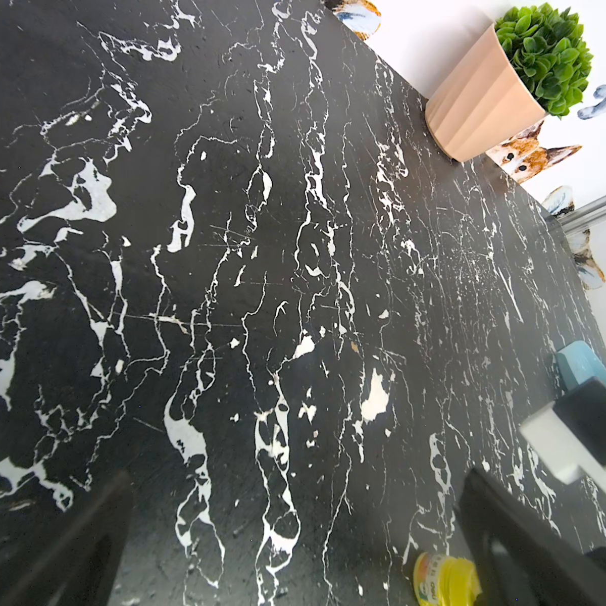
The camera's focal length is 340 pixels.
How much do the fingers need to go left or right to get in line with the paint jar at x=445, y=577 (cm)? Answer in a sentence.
For the fingers to line up with the paint jar at x=445, y=577, the hand should shift 9.6 cm to the right.
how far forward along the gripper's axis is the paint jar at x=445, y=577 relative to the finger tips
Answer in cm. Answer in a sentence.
The gripper's remaining advance to be level with the paint jar at x=445, y=577 is 5.6 cm.
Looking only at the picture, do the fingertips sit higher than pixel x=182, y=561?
Yes.
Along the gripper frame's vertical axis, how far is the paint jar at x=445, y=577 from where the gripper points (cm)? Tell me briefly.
It's 16.4 cm down.
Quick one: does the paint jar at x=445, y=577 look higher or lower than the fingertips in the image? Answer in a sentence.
In the image, the paint jar at x=445, y=577 appears lower than the fingertips.
